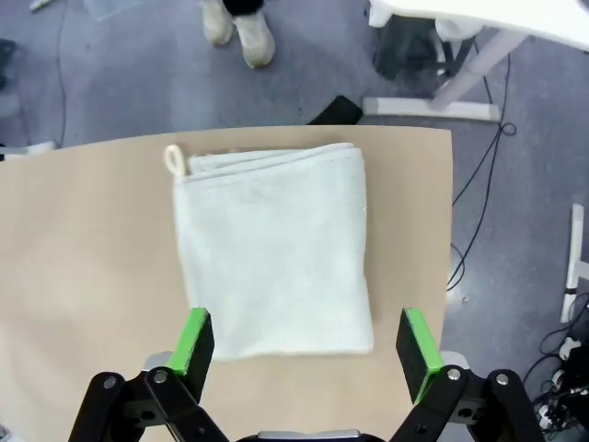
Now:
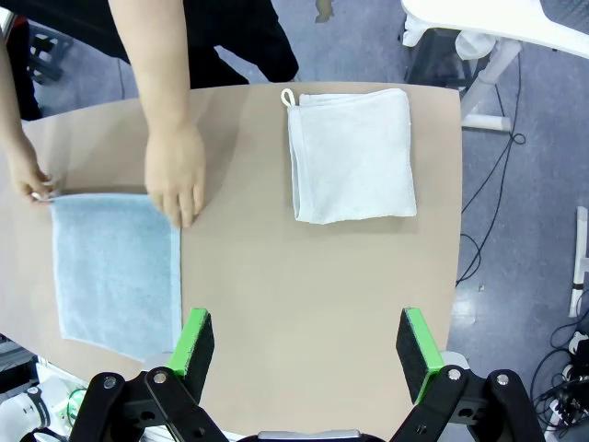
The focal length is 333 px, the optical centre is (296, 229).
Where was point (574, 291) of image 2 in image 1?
[567, 296]
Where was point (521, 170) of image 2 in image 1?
[511, 166]
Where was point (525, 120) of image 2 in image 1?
[516, 106]
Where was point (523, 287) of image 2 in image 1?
[511, 295]
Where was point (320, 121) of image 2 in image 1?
[219, 206]
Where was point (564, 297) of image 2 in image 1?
[556, 303]
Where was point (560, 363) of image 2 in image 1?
[549, 369]
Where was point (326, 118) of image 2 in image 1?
[228, 200]
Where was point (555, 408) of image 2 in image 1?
[544, 414]
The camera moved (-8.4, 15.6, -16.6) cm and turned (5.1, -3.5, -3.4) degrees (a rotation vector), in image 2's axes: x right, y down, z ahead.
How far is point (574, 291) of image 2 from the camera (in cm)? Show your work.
Match in image 1: (567, 296)
Lens distortion: too large to triangulate
Depth ≈ 111.0 cm
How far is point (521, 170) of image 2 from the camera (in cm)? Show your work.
Match in image 1: (511, 166)
Lens distortion: too large to triangulate
Depth ≈ 119.6 cm
